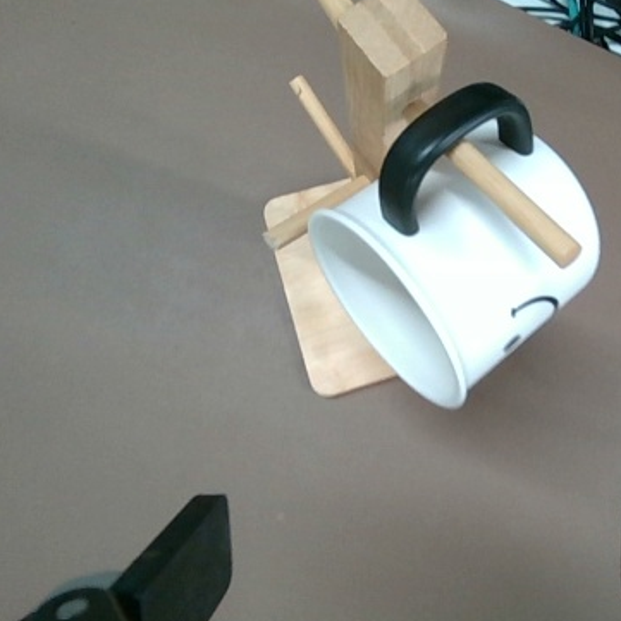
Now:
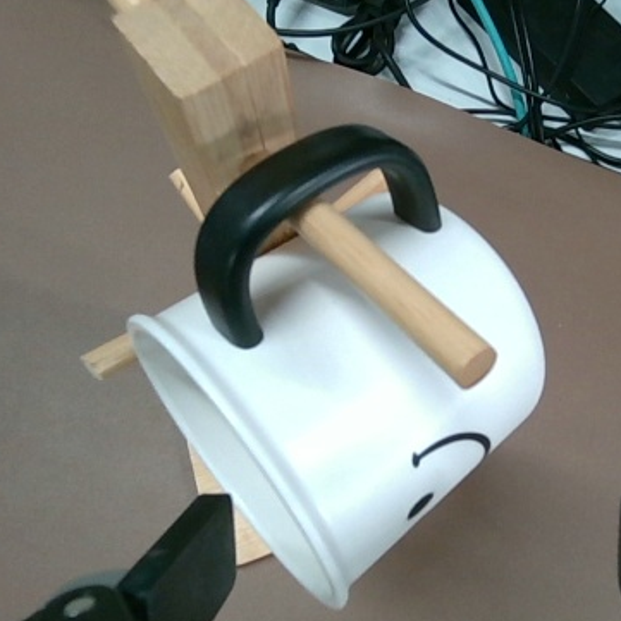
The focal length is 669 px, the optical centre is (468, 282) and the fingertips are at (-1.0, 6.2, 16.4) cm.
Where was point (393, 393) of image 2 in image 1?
[503, 268]
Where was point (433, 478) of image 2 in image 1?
[521, 325]
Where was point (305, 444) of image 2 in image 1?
[449, 297]
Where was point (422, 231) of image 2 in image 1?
[519, 154]
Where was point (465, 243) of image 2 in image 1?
[549, 162]
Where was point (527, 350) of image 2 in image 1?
[592, 242]
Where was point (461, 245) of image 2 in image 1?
[547, 163]
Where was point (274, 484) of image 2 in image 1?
[428, 320]
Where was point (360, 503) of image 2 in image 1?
[477, 336]
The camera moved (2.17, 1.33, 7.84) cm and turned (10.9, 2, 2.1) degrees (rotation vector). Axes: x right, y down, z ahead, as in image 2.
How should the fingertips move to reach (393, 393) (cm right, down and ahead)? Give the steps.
Match in image 1: (503, 268)
Lens distortion: small
Corrected for the turn = (503, 268) rotated by (-10.9, -2, -2.1) degrees = (482, 395)
Disparity in x = 482 − 393 = 89 px
Pixels from centre = 482 − 468 = 14 px
Depth = (focal length × move right − pixels from centre × move ahead) ÷ disparity = (669 × 2.17 − 14 × 7.84) ÷ 89 = (1451.73 − 109.76) ÷ 89 = 1341.97 ÷ 89 = 15.1 cm
Right of the camera = (x − centre x) × depth ÷ focal length = (393 − 468) × 15.1 ÷ 669 = -1.7 cm
Down from the camera = (y − centre y) × depth ÷ focal length = (393 − 282) × 15.1 ÷ 669 = 2.5 cm
Offset = (right, down, depth) − fingertips = (-1.7, 2.5, 15.1) − (-1.0, 6.2, 16.4) = (-0.7, -3.7, -1.3) cm
Between the fingers? no
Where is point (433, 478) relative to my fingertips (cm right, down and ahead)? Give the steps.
Match in image 1: (521, 325)
Lens distortion: small
Corrected for the turn = (521, 325) rotated by (-10.9, -2, -2.1) degrees = (503, 454)
Disparity in x = 503 − 433 = 70 px
Pixels from centre = 503 − 468 = 35 px
Depth = (focal length × move right − pixels from centre × move ahead) ÷ disparity = (669 × 2.17 − 35 × 7.84) ÷ 70 = (1451.73 − 274.4) ÷ 70 = 1177.33 ÷ 70 = 16.8 cm
Right of the camera = (x − centre x) × depth ÷ focal length = (433 − 468) × 16.8 ÷ 669 = -0.9 cm
Down from the camera = (y − centre y) × depth ÷ focal length = (478 − 282) × 16.8 ÷ 669 = 4.9 cm
Offset = (right, down, depth) − fingertips = (-0.9, 4.9, 16.8) − (-1.0, 6.2, 16.4) = (0.1, -1.3, 0.4) cm
Between the fingers? maybe
